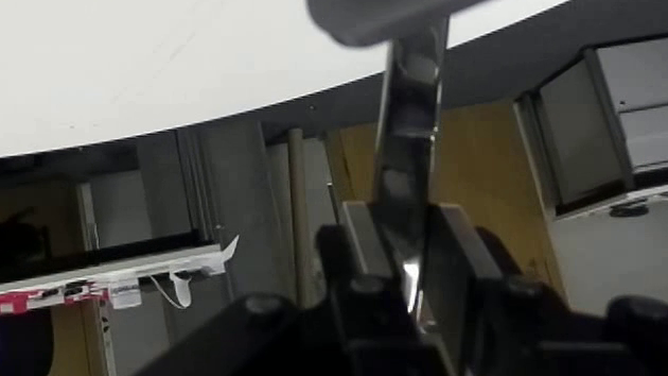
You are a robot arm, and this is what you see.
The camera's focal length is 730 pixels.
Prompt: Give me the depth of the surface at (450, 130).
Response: 4.02 meters

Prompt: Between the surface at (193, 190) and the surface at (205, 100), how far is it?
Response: 2.63 meters

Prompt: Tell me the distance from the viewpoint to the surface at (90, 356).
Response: 3.39 meters

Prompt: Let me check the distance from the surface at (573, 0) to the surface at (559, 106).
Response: 1.06 meters

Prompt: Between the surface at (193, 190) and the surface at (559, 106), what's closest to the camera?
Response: the surface at (193, 190)

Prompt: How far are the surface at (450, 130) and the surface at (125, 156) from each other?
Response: 1.74 meters

